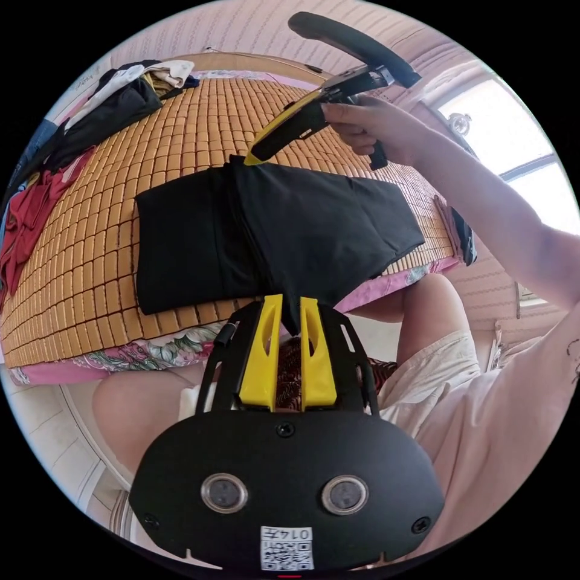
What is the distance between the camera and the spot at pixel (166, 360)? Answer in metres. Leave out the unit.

0.16

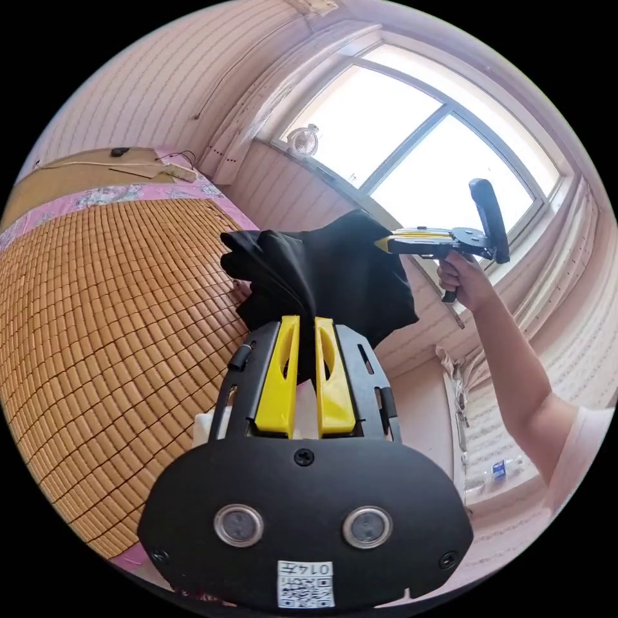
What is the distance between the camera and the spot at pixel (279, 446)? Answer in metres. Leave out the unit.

0.05

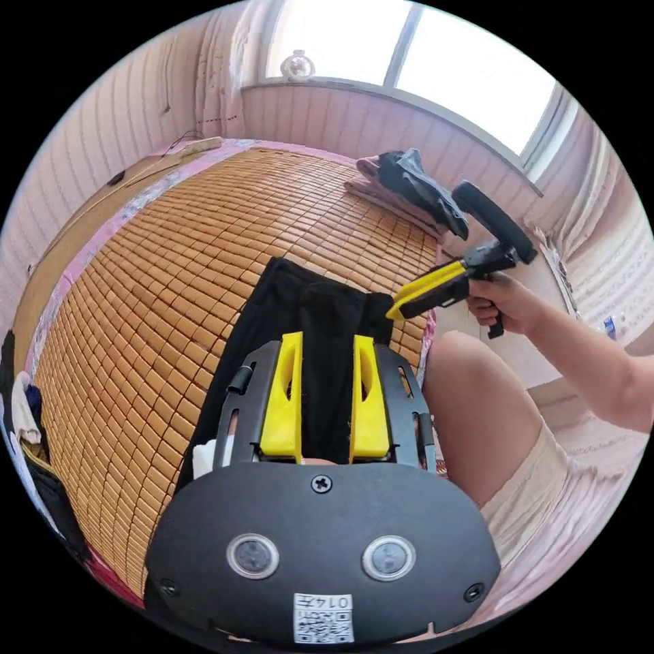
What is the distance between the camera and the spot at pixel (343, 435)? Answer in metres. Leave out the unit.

0.22

